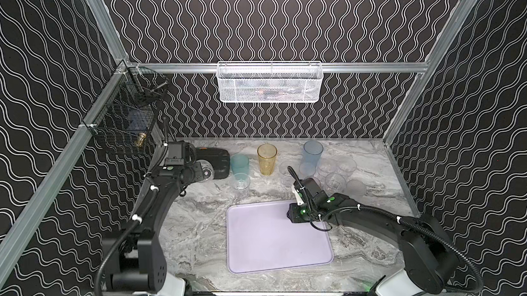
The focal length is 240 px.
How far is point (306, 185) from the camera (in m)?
0.692
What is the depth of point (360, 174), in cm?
109.5
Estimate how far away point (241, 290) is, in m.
0.793
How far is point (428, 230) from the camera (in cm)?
43.7
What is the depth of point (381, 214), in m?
0.540
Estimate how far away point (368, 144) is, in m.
1.213
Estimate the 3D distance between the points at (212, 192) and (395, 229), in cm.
73.1
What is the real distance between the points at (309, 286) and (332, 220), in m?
0.314
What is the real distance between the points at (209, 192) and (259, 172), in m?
0.241
